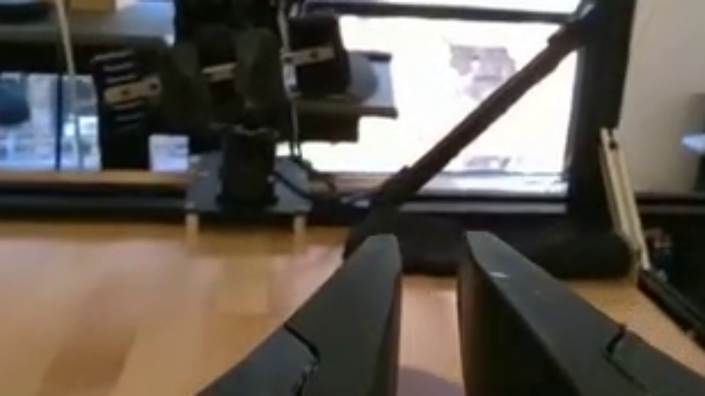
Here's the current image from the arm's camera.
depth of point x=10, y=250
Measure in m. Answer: ~0.675 m.
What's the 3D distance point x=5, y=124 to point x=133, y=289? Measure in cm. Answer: ~224.3 cm.
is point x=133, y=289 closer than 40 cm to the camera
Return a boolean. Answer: False
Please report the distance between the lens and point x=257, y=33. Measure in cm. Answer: ~55.2 cm.
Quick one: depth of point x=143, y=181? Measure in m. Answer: ~0.826 m.
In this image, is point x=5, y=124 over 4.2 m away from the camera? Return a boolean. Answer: False
